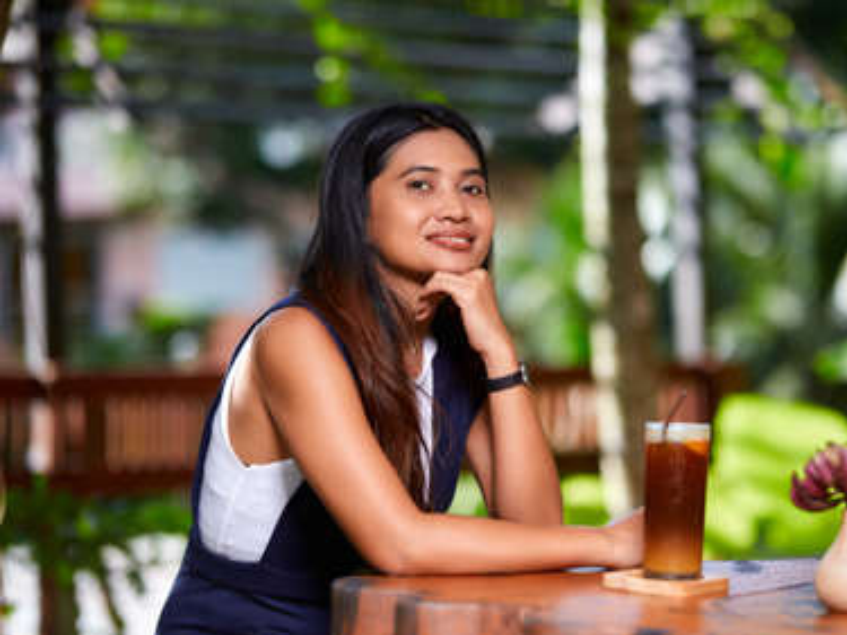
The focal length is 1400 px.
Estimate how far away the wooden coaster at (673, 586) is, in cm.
193.8
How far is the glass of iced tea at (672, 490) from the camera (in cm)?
196.4
